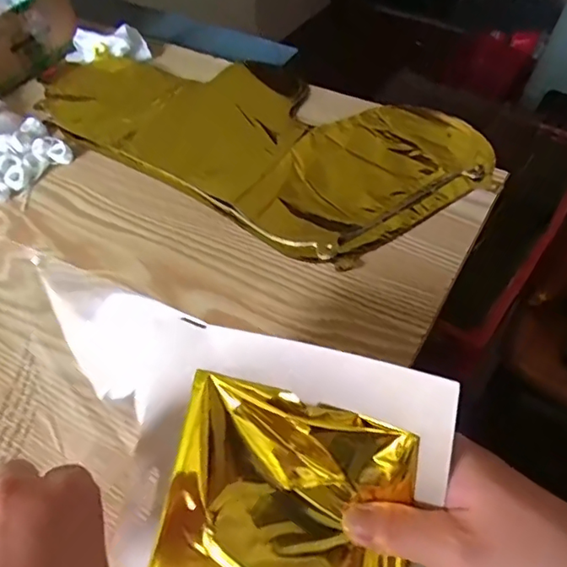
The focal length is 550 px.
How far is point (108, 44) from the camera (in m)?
0.592
